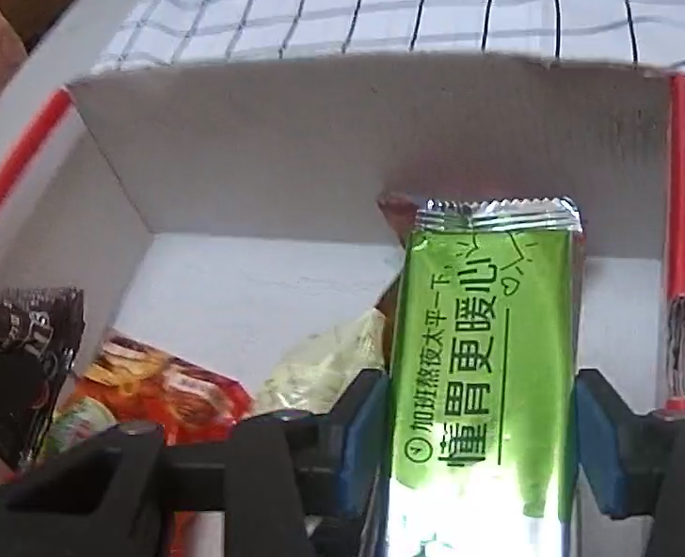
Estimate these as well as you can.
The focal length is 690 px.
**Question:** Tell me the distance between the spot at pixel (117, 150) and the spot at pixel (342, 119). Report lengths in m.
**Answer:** 0.129 m

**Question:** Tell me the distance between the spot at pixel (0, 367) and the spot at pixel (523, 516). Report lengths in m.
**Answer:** 0.145 m

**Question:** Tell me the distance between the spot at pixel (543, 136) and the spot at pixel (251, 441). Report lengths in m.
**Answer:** 0.194 m

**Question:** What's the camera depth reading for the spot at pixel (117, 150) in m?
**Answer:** 0.339 m

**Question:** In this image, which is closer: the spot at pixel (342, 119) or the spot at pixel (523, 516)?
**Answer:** the spot at pixel (523, 516)

